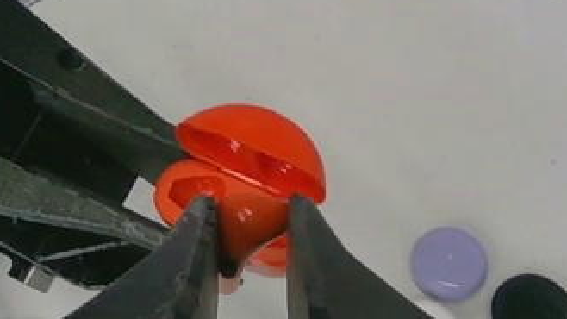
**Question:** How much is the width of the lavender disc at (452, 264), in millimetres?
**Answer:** The lavender disc at (452, 264): about 48mm.

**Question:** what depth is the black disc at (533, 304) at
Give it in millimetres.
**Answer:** Approximately 409mm.

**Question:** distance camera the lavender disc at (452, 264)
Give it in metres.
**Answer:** Around 0.431m.

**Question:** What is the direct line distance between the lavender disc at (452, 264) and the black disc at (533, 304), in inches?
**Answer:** Straight line: 2.1in.

